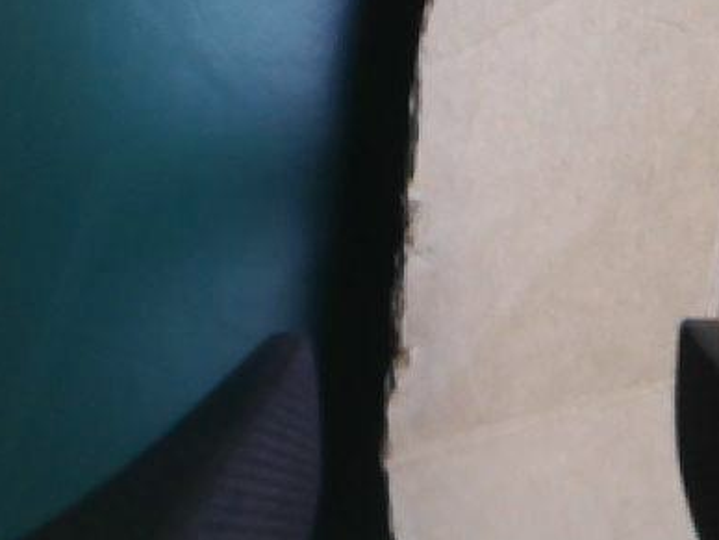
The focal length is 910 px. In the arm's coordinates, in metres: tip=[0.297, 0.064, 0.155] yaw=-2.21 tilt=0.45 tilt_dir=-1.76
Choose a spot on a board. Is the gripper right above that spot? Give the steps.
Board: at (606, 125)
Spot straight below the gripper: (349, 252)
Gap right in the picture ≈ 0.060 m
Gap up in the picture ≈ 0.021 m
Picture right, in the arm's axes = (cos(yaw), sin(yaw)) = (cos(-2.21), sin(-2.21)) = (-0.597, -0.803)
Picture up, in the arm's axes = (-sin(yaw), cos(yaw)) = (0.803, -0.597)
Move = gap right × picture right + gap up × picture up = 0.060 × (-0.597, -0.803) + 0.021 × (0.803, -0.597) = (-0.019, -0.061) m
New position = tip + move = (0.297, 0.064) + (-0.019, -0.061) = (0.278, 0.003) m
Length of the move = √((-0.019)² + (-0.061)²) = 0.064 m
Lined up (within 0.02 m)? 0.064 ≥ 0.02, so no
